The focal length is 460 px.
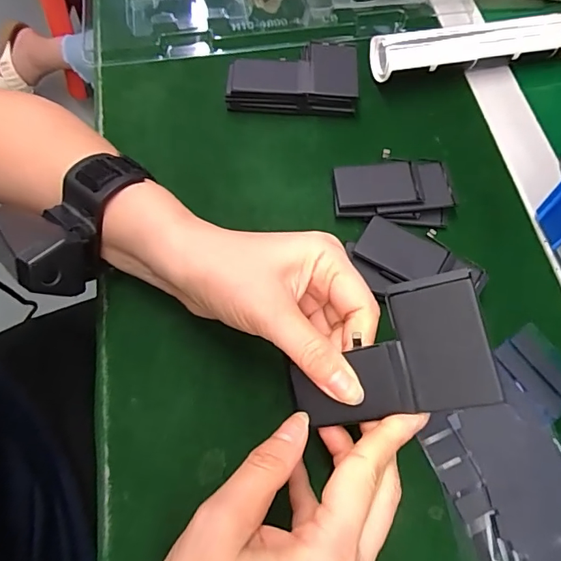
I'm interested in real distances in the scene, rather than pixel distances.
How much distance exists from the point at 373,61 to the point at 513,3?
0.167 metres

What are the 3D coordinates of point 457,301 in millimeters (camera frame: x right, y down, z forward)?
(77, 9, 200)

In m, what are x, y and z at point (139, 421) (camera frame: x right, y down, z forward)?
(-0.080, 0.080, 0.260)

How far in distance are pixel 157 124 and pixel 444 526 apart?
329 millimetres

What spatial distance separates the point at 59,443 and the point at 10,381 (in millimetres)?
90

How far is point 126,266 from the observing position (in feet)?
0.896

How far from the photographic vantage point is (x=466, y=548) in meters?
0.237

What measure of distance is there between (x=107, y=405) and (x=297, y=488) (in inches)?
4.65

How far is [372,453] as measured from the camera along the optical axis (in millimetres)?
189

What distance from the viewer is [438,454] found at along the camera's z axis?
0.841 feet

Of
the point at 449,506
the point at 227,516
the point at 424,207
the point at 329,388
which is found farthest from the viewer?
the point at 424,207

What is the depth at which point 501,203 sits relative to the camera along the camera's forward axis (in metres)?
0.332

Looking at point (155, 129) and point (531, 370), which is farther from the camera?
point (155, 129)

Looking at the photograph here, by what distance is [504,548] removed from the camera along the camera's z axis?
0.236m

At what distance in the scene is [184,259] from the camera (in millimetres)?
227

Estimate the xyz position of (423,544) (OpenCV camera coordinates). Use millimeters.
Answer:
(75, 138, 240)

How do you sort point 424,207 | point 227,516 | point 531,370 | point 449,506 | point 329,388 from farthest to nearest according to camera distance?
1. point 424,207
2. point 531,370
3. point 449,506
4. point 329,388
5. point 227,516

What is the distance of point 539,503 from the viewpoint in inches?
9.70

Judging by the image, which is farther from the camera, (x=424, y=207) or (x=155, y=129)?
(x=155, y=129)

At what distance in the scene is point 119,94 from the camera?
1.194 ft

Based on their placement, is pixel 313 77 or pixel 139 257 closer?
pixel 139 257

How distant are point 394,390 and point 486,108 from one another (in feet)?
0.880

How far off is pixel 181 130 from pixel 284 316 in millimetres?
206
